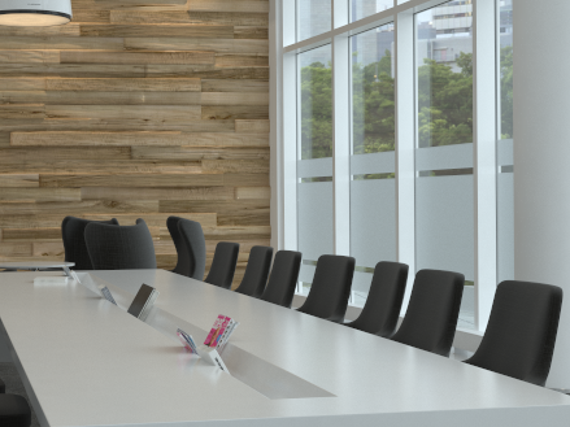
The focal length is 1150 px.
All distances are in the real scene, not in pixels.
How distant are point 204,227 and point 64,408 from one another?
11282 mm

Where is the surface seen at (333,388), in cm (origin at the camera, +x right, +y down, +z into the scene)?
(14, 53, 349)

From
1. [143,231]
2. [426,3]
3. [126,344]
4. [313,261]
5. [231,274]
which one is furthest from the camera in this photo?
[313,261]

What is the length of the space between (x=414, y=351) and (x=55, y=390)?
1508 mm

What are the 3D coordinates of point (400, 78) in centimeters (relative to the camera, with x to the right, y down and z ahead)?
(112, -132, 1142)

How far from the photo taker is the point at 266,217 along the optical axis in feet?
48.0

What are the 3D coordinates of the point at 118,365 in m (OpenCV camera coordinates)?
(-0.57, 0.53, 3.95)

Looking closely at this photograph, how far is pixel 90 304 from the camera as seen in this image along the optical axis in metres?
6.29

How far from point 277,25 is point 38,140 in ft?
10.8

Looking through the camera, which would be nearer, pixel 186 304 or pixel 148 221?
pixel 186 304

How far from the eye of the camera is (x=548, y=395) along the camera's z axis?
11.2ft

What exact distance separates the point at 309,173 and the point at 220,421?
11.1 m

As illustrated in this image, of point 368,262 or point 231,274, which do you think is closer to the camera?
point 231,274

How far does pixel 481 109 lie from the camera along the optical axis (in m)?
9.93

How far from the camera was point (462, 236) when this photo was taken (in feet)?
34.6

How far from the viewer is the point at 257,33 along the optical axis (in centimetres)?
1458

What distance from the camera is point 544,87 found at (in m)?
7.51

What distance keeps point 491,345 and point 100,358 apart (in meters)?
1.66

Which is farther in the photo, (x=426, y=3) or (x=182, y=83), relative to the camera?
(x=182, y=83)

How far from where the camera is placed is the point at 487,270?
9.95 m

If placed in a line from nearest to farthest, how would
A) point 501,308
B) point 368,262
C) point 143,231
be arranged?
1. point 501,308
2. point 143,231
3. point 368,262

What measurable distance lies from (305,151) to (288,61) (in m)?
1.17

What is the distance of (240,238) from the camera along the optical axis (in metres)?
14.5
